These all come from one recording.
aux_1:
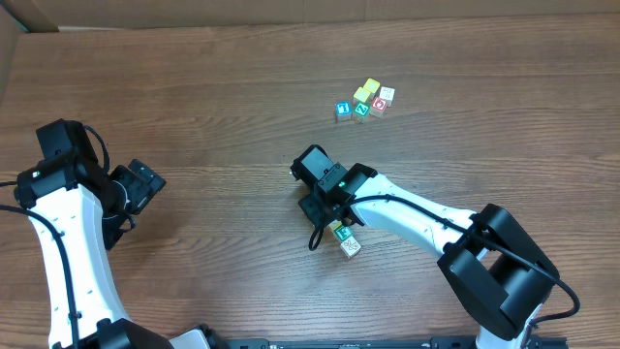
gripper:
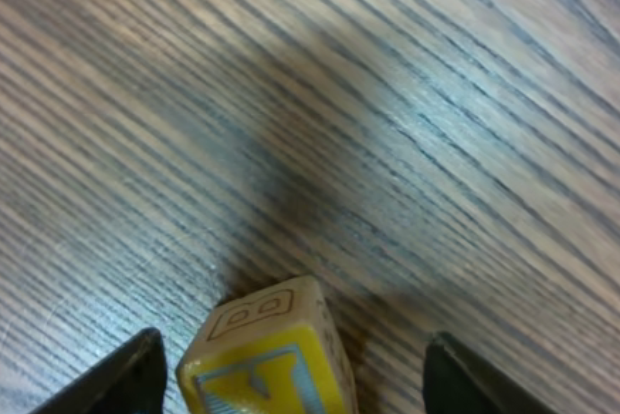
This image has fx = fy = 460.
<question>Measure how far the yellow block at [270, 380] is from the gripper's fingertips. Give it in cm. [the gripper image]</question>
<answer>0.8 centimeters</answer>
